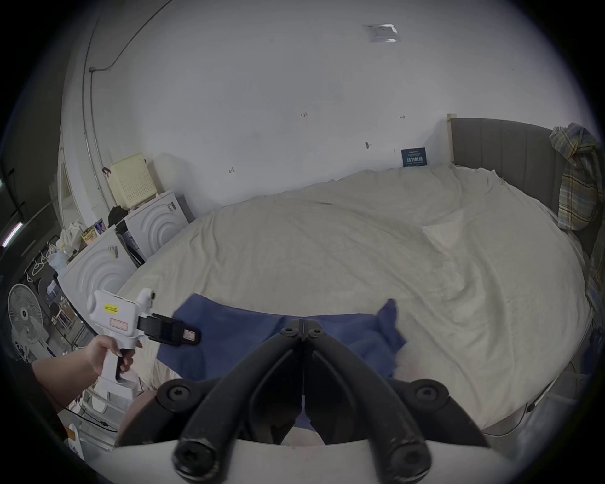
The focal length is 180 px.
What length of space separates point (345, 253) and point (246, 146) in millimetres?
1103

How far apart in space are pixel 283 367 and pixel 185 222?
5.609 ft

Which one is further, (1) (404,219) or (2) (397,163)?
(2) (397,163)

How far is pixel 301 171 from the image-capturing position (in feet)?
3.774

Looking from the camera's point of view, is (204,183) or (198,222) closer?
(198,222)

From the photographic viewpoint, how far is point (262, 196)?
1.201m

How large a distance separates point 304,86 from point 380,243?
3.512 ft

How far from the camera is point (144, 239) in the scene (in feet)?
3.198

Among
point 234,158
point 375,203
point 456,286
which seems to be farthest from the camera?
point 234,158

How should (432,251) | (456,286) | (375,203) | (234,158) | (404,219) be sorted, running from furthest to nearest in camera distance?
(234,158) → (375,203) → (404,219) → (432,251) → (456,286)

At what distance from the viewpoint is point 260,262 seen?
494mm

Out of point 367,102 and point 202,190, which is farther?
point 202,190

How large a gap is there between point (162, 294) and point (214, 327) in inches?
15.21

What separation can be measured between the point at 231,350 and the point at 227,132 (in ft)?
4.388

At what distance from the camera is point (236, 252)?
578mm

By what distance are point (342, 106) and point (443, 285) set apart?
3.596 feet

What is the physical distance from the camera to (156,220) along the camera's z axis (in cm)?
109.6

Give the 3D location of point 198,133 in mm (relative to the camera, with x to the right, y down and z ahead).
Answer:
(-823, -858, 1088)

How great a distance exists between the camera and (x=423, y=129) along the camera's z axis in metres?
0.822

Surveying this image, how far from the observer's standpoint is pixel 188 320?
11.78 inches

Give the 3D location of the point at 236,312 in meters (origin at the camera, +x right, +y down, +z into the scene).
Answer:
(-0.138, 0.145, 0.339)

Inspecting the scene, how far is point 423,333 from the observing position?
20.8 cm

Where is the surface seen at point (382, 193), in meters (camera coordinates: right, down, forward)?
(0.321, -0.199, 0.658)
